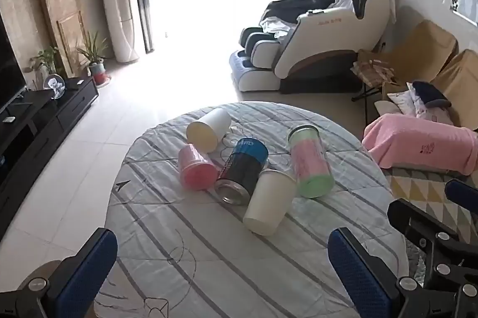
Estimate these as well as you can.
Q1. If the white paper cup at (275, 189) should be pushed toward the pink cup at (200, 174), do the fingers go on its left or right side in the camera image?
A1. right

Q2. With left and right reversed by mistake, which of the pink cup at (200, 174) or the white paper cup at (275, 189) would be picked as 'the one on the left'?
A2. the white paper cup

